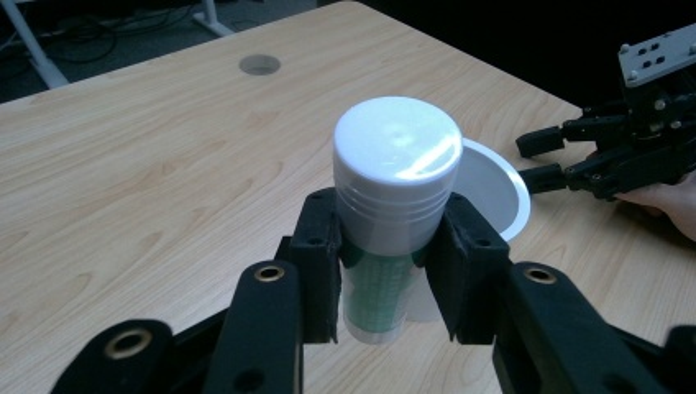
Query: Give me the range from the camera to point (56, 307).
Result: 22.5 centimeters
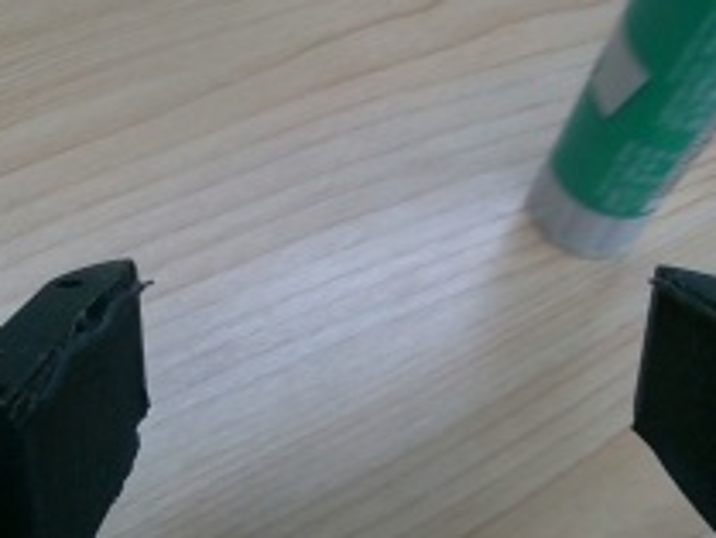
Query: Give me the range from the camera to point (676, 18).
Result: 11.6 centimeters
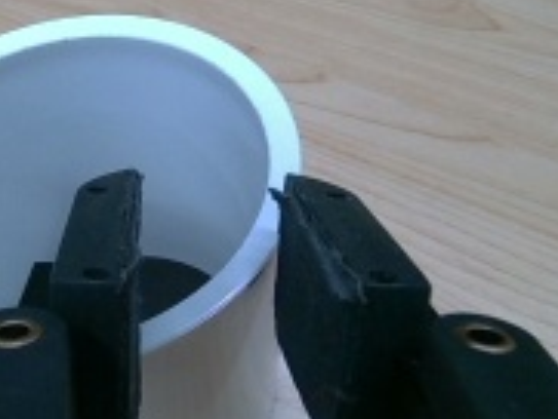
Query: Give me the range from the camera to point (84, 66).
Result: 14.3 centimeters
